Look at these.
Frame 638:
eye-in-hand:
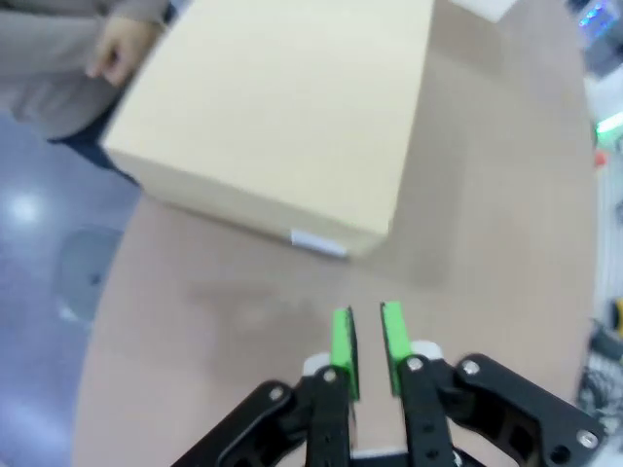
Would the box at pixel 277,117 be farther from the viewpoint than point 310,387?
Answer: Yes
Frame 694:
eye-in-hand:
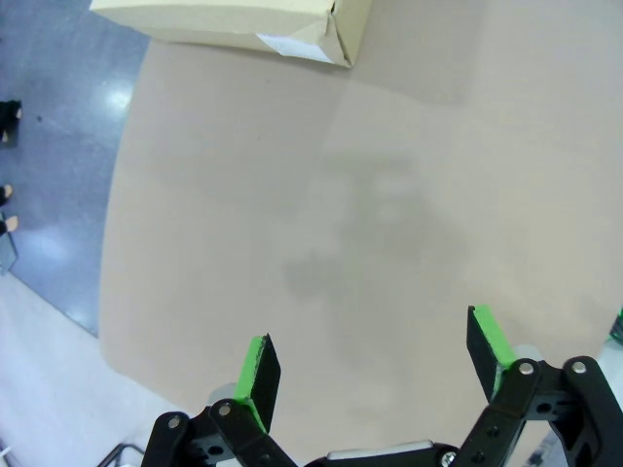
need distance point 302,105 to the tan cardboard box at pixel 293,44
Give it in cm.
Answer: Roughly 6.9 cm
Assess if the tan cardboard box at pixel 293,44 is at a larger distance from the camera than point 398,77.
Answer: No
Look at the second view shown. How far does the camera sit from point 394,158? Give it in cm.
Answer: Roughly 30.7 cm
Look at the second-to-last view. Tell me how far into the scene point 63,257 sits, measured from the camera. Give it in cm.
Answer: Roughly 77.5 cm
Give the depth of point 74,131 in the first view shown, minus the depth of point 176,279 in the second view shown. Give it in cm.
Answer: 9.8 cm
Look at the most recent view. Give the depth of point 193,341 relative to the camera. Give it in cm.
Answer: Roughly 38.4 cm
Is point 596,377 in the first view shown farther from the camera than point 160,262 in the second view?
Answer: Yes
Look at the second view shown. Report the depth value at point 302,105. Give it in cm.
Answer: Roughly 31.3 cm
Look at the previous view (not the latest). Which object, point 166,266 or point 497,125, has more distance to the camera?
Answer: Point 497,125
